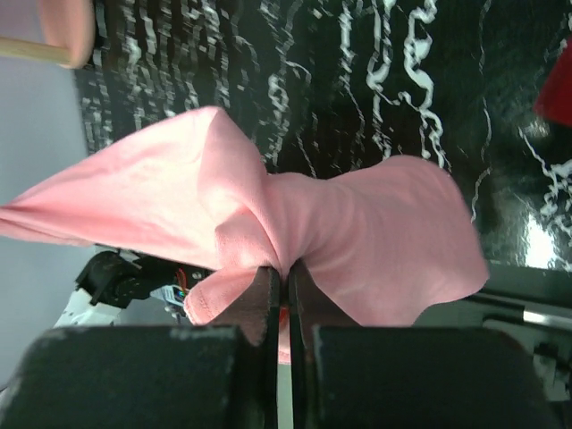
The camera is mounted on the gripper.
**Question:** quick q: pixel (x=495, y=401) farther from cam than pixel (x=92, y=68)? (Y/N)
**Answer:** N.

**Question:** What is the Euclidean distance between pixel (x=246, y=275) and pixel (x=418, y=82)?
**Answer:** It comes to 11.3in.

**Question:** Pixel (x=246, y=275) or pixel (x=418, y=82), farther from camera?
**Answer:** Pixel (x=418, y=82), by depth.

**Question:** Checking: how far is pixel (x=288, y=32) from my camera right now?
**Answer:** It's roughly 15.9in from the lens.

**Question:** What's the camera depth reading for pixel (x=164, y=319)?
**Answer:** Close to 29.1in.

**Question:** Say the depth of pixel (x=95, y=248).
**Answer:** Estimated at 32.9in.

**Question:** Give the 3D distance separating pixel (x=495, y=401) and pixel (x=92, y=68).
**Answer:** Approximately 32.0in.

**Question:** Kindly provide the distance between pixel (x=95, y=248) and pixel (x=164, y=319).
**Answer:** Roughly 10.4in in a straight line.

